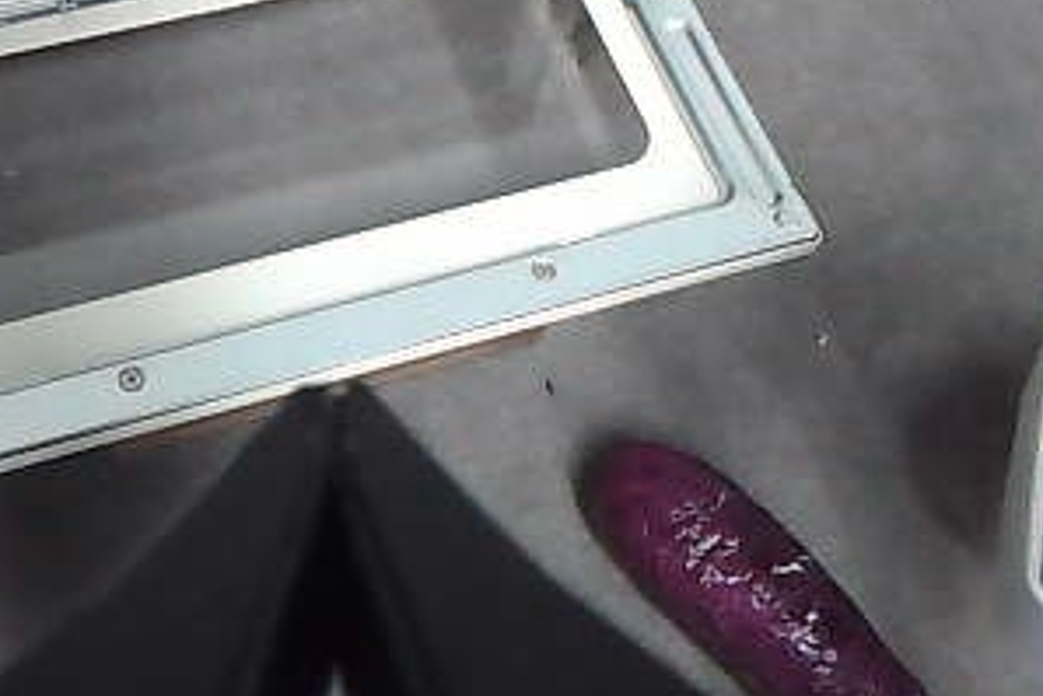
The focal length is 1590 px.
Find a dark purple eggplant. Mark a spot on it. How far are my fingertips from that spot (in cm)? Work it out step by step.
Where the fingertips would meet: at (344, 499), depth ≈ 12.3 cm
Dark purple eggplant: at (719, 568), depth ≈ 44.1 cm
Ahead = object depth - fingertip depth = 44.1 - 12.3 = 31.8 cm
Right of the fingertips ≈ 10.6 cm
Down from the fingertips ≈ 9.5 cm
Distance = √(ahead² + right² + down²) = √(31.8² + 10.6² + 9.5²) = 34.8 cm
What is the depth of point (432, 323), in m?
0.442
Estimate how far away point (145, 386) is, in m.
0.424
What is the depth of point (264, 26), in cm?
54.6
